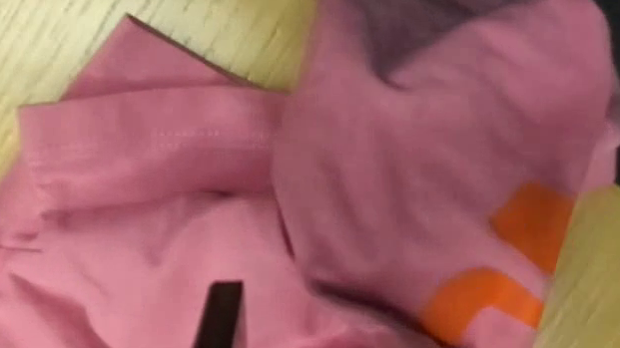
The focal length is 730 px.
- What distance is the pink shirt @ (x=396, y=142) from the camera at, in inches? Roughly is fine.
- Maybe 9 inches.
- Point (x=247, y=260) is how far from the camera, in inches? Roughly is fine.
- Point (x=247, y=260) sits about 9 inches away.
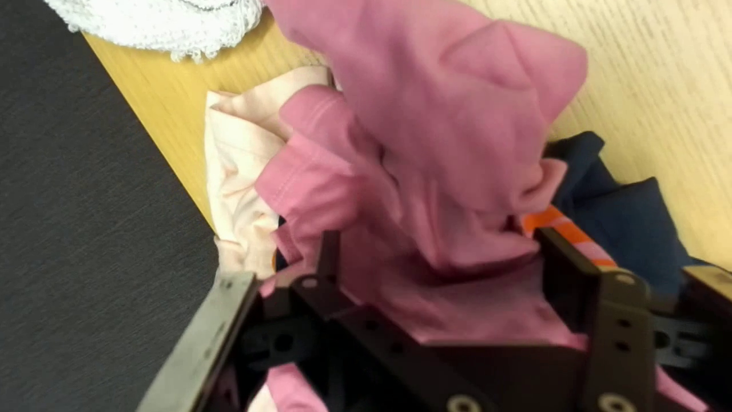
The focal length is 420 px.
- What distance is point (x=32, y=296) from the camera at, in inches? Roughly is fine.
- Maybe 47 inches.
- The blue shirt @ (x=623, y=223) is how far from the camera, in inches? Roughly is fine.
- The blue shirt @ (x=623, y=223) sits about 9 inches away.
